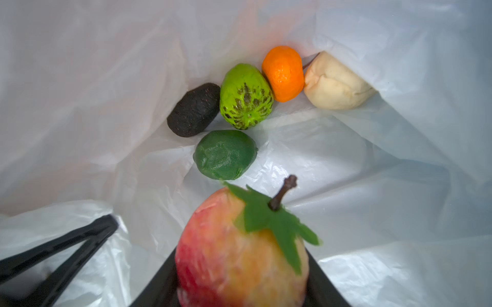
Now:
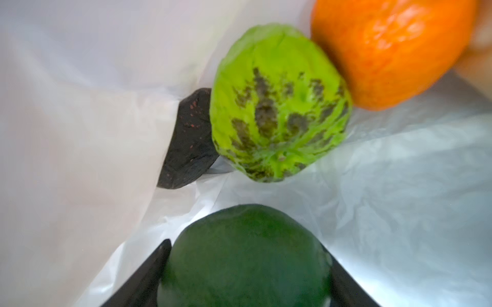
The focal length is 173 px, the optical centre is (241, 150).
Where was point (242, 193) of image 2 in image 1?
hidden
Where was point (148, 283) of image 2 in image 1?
on the gripper
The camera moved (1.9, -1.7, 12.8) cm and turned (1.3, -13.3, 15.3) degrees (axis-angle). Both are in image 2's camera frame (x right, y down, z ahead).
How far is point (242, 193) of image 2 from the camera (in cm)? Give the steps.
In image 1: hidden, so can't triangulate
Depth by eye ~ 15.0 cm
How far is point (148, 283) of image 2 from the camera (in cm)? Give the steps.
In image 1: it moves with the camera, so can't triangulate
Depth by eye ~ 6.7 cm
